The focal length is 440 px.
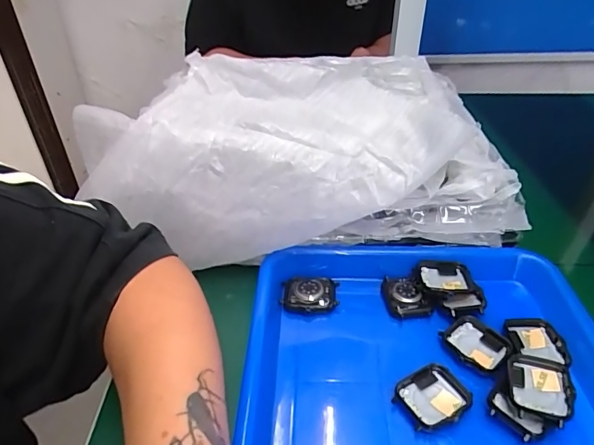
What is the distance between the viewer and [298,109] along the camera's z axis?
36.9cm

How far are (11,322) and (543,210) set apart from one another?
3.038ft

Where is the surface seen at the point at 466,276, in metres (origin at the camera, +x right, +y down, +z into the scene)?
(0.147, 0.047, 0.383)

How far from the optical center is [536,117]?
2.880 feet

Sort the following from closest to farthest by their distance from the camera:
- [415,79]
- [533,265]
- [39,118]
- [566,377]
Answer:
[566,377] < [533,265] < [415,79] < [39,118]

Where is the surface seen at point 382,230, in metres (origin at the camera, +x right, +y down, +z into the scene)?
(0.076, 0.007, 0.392)

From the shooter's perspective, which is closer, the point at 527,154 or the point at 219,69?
the point at 219,69

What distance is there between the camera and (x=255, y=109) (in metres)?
0.363

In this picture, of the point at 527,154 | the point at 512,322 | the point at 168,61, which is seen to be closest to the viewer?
the point at 512,322

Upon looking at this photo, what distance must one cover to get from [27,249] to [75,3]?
133.4 centimetres

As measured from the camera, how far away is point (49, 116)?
115.4cm

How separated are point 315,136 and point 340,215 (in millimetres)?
66

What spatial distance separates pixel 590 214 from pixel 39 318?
92.5cm

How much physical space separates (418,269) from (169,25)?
1138mm

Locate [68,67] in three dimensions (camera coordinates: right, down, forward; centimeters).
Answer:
(-65.6, -44.7, 126.2)

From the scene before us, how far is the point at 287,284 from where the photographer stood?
388 millimetres

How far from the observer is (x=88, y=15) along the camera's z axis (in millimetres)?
1308

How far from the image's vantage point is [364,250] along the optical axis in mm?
391

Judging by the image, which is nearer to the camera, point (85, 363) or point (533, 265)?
point (85, 363)

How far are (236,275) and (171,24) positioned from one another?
3.464ft

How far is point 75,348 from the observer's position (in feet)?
0.982

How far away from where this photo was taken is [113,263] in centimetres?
28.1

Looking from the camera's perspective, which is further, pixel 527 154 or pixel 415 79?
pixel 527 154
